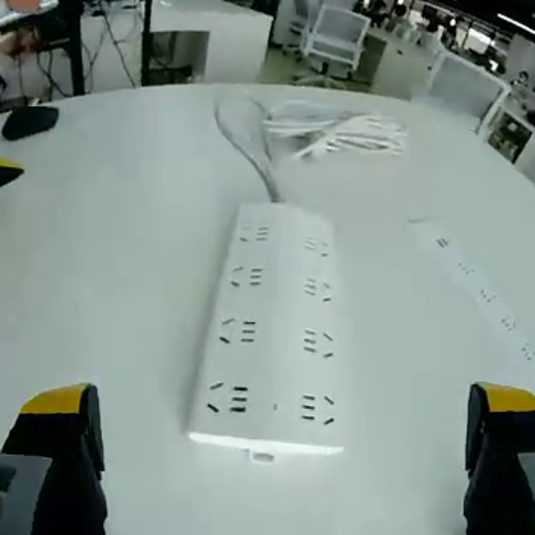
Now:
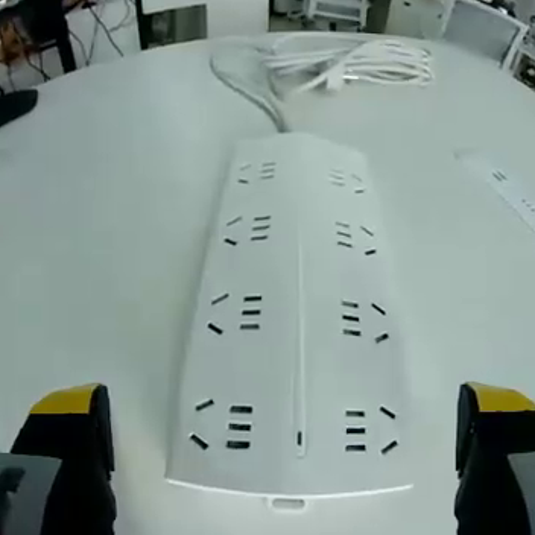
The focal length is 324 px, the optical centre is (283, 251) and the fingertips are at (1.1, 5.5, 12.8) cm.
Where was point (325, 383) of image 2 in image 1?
[291, 378]
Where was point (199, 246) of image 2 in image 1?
[206, 284]
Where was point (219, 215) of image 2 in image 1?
[226, 263]
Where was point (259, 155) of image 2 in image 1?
[256, 220]
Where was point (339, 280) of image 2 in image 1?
[305, 316]
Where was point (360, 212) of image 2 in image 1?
[324, 270]
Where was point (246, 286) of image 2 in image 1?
[245, 314]
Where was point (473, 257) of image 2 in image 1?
[406, 308]
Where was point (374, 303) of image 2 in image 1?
[325, 333]
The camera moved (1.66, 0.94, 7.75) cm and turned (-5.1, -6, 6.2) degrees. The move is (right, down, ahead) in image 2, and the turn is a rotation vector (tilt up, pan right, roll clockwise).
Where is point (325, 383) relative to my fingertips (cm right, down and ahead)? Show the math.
Match in image 1: (291, 378)
Lens distortion: small
Corrected for the turn = (291, 378) rotated by (5.1, 6, -6.2) degrees = (336, 344)
Shift in y = 344 - 383 = -39 px
Pixels from centre = 344 - 251 = 93 px
Depth = (focal length × move down - pixels from centre × move ahead) / shift = (324 × 0.94 - 93 × 7.75) / (-39) = (304.56 - 720.75) / (-39) = -416.19 / (-39) = 10.7 cm
Right of the camera ≈ 1.5 cm
Down from the camera ≈ 4.7 cm
Offset = (right, down, depth) - fingertips = (1.5, 4.7, 10.7) - (1.1, 5.5, 12.8) = (0.4, -0.8, -2.1) cm
Between the fingers? yes
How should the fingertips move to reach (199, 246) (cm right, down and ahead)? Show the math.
Match in image 1: (206, 284)
Lens distortion: small
Corrected for the turn = (206, 284) rotated by (5.1, 6, -6.2) degrees = (244, 261)
Shift in x = 244 - 199 = 45 px
Pixels from centre = 244 - 283 = -39 px
Depth = (focal length × move right - pixels from centre × move ahead) / shift = (324 × 1.66 - (-39) × 7.75) / 45 = (537.84 - (-302.25)) / 45 = 840.09 / 45 = 18.7 cm
Right of the camera = (x - centre x) × depth / focal length = (199 - 283) × 18.7 / 324 = -4.8 cm
Down from the camera = (y - centre y) × depth / focal length = (246 - 251) × 18.7 / 324 = -0.3 cm
Offset = (right, down, depth) - fingertips = (-4.8, -0.3, 18.7) - (1.1, 5.5, 12.8) = (-5.9, -5.8, 5.9) cm
Between the fingers? no
